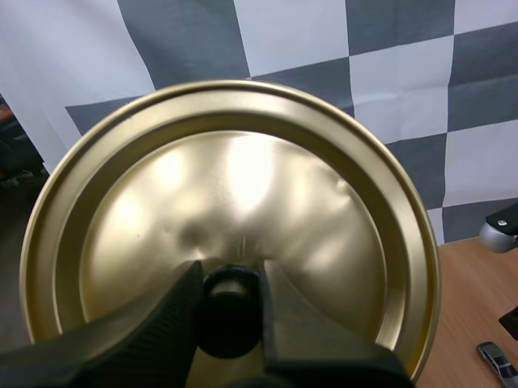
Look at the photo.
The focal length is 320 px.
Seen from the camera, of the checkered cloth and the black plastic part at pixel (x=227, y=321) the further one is the checkered cloth.
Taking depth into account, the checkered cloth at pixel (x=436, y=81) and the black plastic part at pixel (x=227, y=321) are 0.543 m apart.
